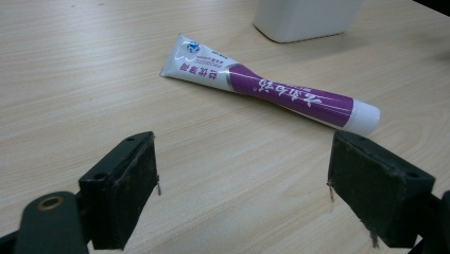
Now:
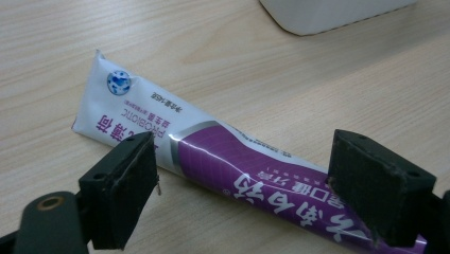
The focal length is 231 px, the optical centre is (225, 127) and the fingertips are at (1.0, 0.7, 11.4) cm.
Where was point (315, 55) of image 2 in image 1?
[290, 52]
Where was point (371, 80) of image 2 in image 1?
[323, 64]
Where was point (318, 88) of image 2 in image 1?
[293, 65]
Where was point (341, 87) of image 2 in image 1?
[305, 66]
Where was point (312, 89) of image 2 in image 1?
[290, 66]
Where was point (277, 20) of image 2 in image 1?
[266, 35]
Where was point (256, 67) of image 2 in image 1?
[258, 55]
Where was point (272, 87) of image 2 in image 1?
[268, 64]
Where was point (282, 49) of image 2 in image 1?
[271, 48]
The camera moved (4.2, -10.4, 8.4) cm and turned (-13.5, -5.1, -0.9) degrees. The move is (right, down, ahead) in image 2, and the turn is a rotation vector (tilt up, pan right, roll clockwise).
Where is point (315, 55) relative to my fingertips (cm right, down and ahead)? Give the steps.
In image 1: (290, 52)
Lens distortion: small
Without the rotation = (290, 52) rotated by (13.5, 5.1, 0.9) degrees = (324, -17)
Shift in y = -17 - 55 = -72 px
Pixels from centre = -17 - 127 = -144 px
Depth = (focal length · move down - pixels from centre · move ahead) / shift = (231 · (-10.4) - (-144) · 8.4) / (-72) = (-2402.4 - (-1209.6)) / (-72) = -1192.8 / (-72) = 16.6 cm
Right of the camera = (x - centre x) · depth / focal length = (315 - 225) · 16.6 / 231 = 6.5 cm
Down from the camera = (y - centre y) · depth / focal length = (55 - 127) · 16.6 / 231 = -5.2 cm
Offset = (right, down, depth) - fingertips = (6.5, -5.2, 16.6) - (1.0, 0.7, 11.4) = (5.5, -5.9, 5.2) cm
Is that point where the fingertips would close? no
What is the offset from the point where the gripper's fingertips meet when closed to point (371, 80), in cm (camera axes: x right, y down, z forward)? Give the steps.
In image 1: (323, 64)
Lens distortion: small
Without the rotation = (323, 64) rotated by (13.5, 5.1, 0.9) degrees = (362, -2)
Shift in y = -2 - 80 = -82 px
Pixels from centre = -2 - 127 = -129 px
Depth = (focal length · move down - pixels from centre · move ahead) / shift = (231 · (-10.4) - (-129) · 8.4) / (-82) = (-2402.4 - (-1083.6)) / (-82) = -1318.8 / (-82) = 16.1 cm
Right of the camera = (x - centre x) · depth / focal length = (371 - 225) · 16.1 / 231 = 10.2 cm
Down from the camera = (y - centre y) · depth / focal length = (80 - 127) · 16.1 / 231 = -3.3 cm
Offset = (right, down, depth) - fingertips = (10.2, -3.3, 16.1) - (1.0, 0.7, 11.4) = (9.2, -4.0, 4.7) cm
Is that point where the fingertips would close? no
